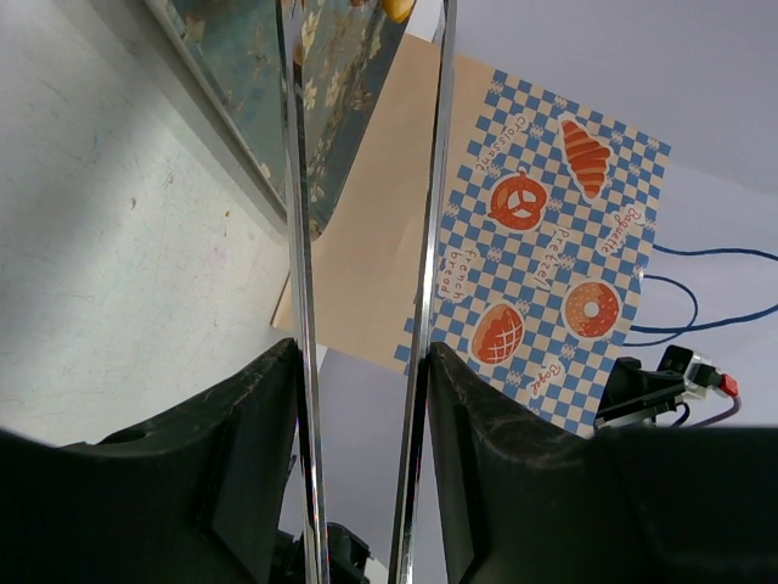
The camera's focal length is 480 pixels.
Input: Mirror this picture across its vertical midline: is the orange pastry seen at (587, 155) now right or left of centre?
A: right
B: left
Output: B
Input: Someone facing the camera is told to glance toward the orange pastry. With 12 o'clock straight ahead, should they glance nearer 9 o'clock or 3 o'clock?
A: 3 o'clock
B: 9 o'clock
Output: B
